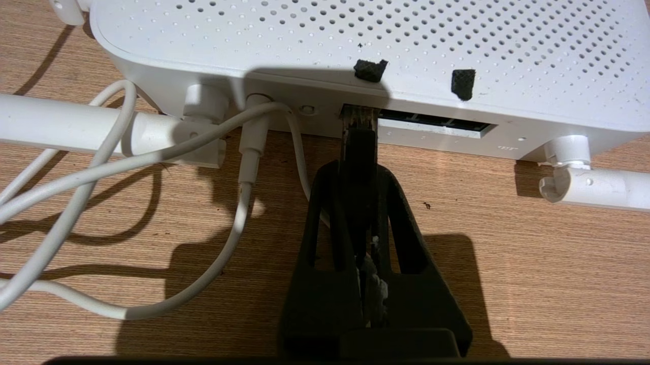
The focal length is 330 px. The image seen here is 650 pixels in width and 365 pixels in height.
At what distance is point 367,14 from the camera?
0.353ft

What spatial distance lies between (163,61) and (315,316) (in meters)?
0.083

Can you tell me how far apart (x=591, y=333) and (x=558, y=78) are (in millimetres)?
97

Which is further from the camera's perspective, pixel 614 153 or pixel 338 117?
pixel 614 153

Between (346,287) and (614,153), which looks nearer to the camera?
(346,287)

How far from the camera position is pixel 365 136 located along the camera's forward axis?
0.339 feet

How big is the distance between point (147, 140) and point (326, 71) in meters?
0.057

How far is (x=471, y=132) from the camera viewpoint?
12.5cm

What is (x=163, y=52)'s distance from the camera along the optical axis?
9.6 cm

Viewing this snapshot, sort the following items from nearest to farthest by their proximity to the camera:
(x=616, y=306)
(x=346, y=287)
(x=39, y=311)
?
(x=346, y=287) < (x=39, y=311) < (x=616, y=306)

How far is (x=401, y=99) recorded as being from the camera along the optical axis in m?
0.103

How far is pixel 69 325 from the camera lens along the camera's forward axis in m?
0.102

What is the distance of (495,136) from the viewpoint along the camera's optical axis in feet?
0.401

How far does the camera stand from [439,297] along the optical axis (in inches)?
3.00

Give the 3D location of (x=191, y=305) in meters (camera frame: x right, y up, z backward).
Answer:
(-0.045, -0.039, -0.108)

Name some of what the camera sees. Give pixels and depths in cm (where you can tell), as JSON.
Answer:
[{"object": "ethernet cable", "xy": [358, 167]}, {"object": "thin white cord", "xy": [153, 157]}, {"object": "desk", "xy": [533, 264], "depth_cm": 13.2}, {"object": "router", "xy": [355, 46], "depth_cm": 10.4}]

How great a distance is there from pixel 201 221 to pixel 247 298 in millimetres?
32

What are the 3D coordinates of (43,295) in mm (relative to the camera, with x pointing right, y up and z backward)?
(-90, -34, -104)
